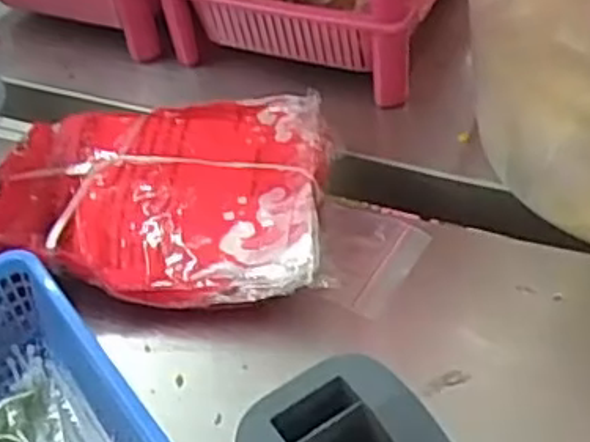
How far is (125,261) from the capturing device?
496 mm

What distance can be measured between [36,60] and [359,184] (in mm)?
277

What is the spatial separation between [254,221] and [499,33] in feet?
0.544

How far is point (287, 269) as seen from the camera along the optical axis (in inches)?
18.26

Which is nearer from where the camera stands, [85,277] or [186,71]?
[85,277]

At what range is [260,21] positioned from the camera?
2.008 ft

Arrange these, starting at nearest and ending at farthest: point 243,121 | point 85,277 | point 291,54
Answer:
point 85,277
point 243,121
point 291,54

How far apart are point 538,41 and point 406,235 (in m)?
0.135

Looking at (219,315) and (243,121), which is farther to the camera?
(243,121)

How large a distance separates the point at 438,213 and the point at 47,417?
0.904ft

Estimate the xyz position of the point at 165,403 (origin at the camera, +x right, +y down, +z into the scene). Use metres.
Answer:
(-0.065, 0.092, 0.452)

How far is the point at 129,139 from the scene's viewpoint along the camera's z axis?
549mm

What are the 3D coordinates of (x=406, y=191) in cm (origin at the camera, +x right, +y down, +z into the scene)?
(7.3, -2.0, 57.9)

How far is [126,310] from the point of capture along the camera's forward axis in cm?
49.4

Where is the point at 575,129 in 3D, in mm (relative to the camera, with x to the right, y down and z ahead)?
(144, -47, 455)

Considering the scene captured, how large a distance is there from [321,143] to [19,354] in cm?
20.4

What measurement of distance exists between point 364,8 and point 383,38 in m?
0.024

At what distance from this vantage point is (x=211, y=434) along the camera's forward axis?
44.1cm

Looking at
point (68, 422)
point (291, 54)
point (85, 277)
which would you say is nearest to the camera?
point (68, 422)

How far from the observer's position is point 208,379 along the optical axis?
46.3cm

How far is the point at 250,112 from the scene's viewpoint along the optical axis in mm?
553

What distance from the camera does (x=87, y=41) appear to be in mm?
691

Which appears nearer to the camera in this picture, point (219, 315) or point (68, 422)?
point (68, 422)
